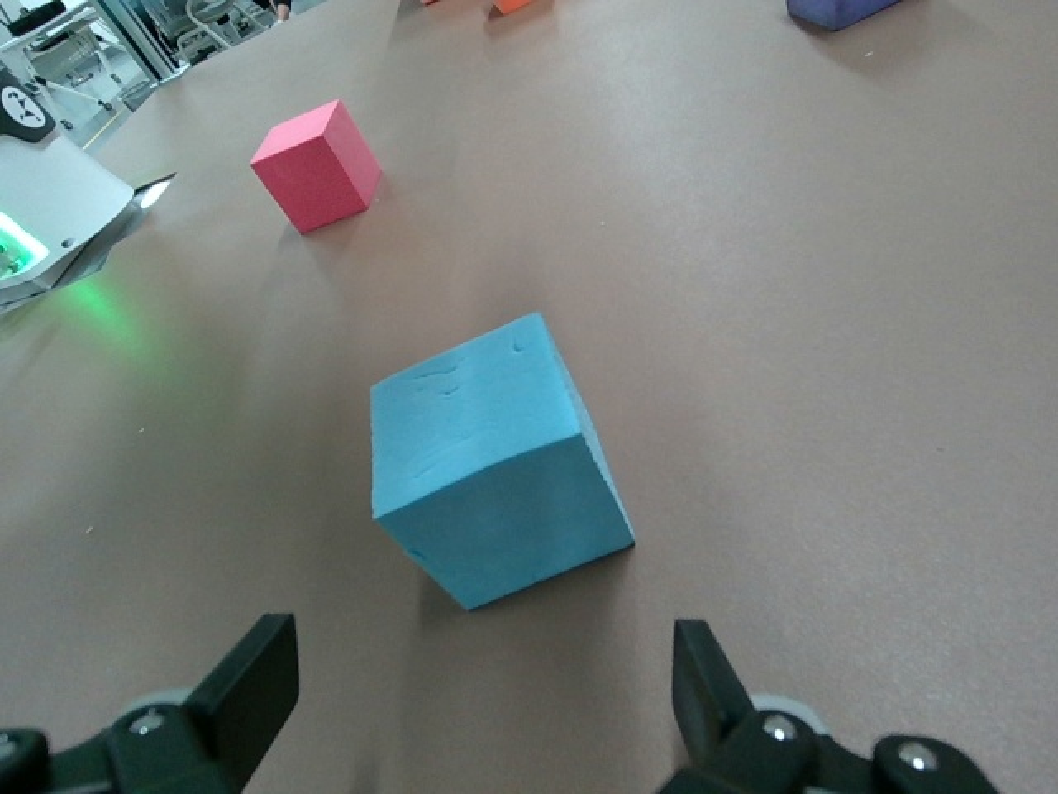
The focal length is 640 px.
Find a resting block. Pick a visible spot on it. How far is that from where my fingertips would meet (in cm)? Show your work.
Where the fingertips would meet: pixel (491, 632), depth ~ 16.4 cm
Resting block: pixel (493, 492), depth ~ 17.9 cm
Ahead = object depth - fingertip depth = 17.9 - 16.4 = 1.5 cm
Right of the fingertips ~ 0.0 cm
Down from the fingertips ~ -3.4 cm
Straight-line distance = sqrt(ahead**2 + right**2 + down**2) = sqrt(1.5**2 + 0.0**2 + (-3.4)**2) = 3.7 cm
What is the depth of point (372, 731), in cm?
19.9
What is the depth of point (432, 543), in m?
0.188
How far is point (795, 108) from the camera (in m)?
0.351
